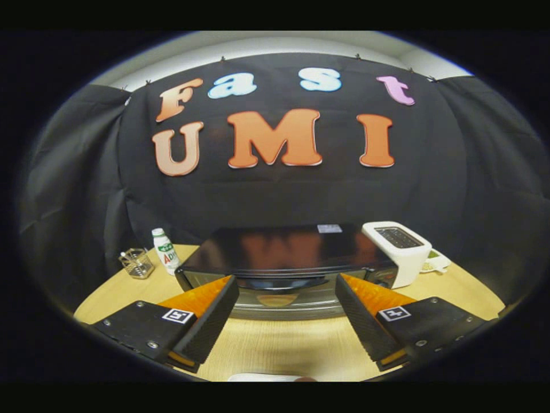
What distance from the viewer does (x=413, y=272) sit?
1.155 feet

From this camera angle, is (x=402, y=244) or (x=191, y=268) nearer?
(x=191, y=268)

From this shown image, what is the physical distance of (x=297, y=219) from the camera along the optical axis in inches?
29.98

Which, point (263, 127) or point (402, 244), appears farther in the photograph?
point (263, 127)

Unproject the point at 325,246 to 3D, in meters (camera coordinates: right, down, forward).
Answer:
(0.097, 0.088, 0.345)

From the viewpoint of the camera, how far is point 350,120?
0.631 m

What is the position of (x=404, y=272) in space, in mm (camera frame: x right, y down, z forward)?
(321, 187, 357)

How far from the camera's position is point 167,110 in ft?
2.284

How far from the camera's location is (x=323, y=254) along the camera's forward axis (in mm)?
313

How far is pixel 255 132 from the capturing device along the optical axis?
68.7cm

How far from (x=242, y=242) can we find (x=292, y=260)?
0.131 metres

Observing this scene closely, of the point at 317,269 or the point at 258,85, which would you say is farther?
the point at 258,85

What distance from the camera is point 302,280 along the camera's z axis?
0.258 meters

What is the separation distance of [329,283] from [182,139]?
0.845m

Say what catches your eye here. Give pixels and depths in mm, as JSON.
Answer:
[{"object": "white toaster", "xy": [402, 248], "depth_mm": 353}, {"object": "bottle", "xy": [165, 248], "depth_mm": 487}]

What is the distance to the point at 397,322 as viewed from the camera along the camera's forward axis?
0.058 meters

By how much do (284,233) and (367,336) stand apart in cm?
35.5

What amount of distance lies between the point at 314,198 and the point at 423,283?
54.4 centimetres
